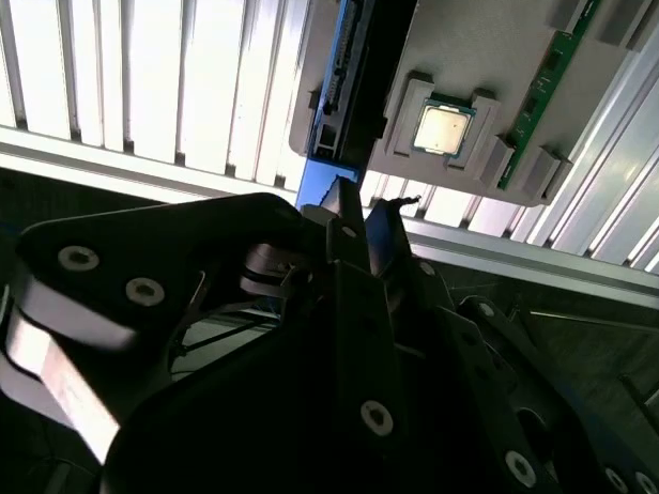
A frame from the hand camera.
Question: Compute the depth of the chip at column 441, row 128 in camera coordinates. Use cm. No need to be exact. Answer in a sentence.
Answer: The chip at column 441, row 128 appears at a camera distance of 29 centimetres.

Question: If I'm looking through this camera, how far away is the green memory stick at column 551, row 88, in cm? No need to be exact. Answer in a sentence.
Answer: The z-distance from the camera to the green memory stick at column 551, row 88 is 26 centimetres.

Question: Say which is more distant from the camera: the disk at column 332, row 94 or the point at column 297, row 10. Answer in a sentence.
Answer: Of the disk at column 332, row 94 and the point at column 297, row 10, the one farther from the camera is the point at column 297, row 10.

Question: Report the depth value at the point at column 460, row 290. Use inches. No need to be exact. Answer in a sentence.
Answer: From where the picture was taken, the point at column 460, row 290 is about 56 inches away.

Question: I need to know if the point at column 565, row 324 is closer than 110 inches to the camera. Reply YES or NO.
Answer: YES.

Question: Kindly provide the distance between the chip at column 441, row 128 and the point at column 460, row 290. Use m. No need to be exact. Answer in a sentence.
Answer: The distance from the chip at column 441, row 128 to the point at column 460, row 290 is 1.20 metres.

